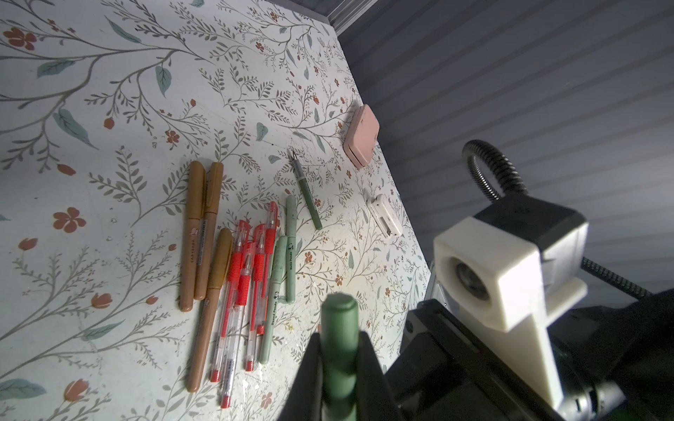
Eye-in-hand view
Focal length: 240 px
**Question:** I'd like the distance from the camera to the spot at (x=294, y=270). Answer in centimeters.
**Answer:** 31.1 centimeters

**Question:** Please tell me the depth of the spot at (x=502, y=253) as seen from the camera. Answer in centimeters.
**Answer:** 6.9 centimeters

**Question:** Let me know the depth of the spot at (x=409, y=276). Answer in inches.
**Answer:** 23.6 inches

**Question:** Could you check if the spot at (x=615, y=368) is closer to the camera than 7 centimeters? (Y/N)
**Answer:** N

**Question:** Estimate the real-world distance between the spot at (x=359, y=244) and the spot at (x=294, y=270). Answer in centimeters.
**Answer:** 18.0 centimeters

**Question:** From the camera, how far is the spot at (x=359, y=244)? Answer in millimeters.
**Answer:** 460 millimeters

